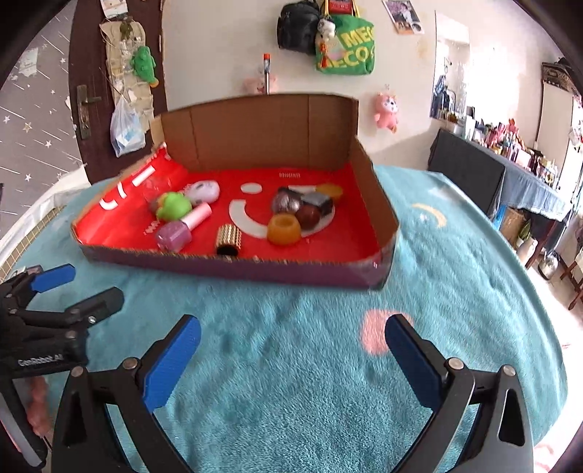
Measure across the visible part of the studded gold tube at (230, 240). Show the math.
Physical size ≈ 2.5 cm
Endpoints: (215, 238), (241, 242)
Size in pixels = √((241 − 215)² + (242 − 238)²) = 26 px
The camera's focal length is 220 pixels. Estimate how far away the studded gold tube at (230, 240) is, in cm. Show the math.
Depth = focal length × physical size / size in pixels = 220 × 2.5 / 26 = 21.2 cm
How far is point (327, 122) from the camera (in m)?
0.313
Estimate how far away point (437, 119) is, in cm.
108.5
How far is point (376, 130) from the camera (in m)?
1.198
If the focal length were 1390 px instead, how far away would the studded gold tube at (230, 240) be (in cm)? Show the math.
Depth = focal length × physical size / size in pixels = 1390 × 2.5 / 26 = 133.7 cm
